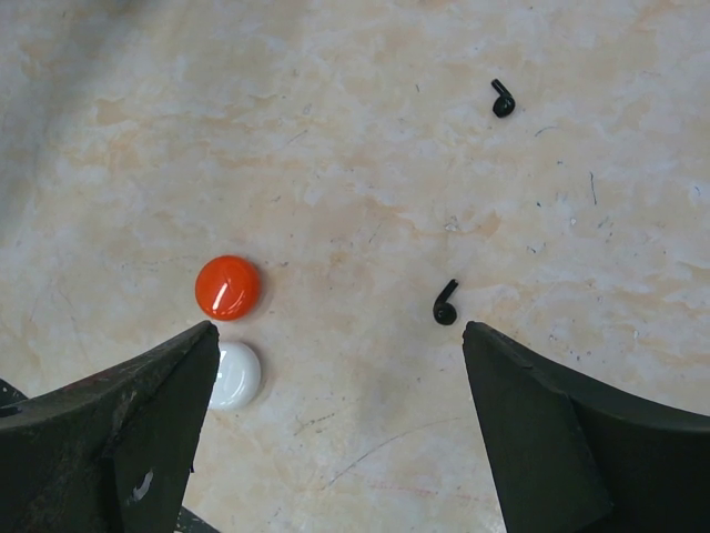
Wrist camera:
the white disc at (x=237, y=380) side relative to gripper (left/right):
left
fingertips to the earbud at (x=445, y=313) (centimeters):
16
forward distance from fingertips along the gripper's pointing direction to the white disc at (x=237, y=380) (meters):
0.05
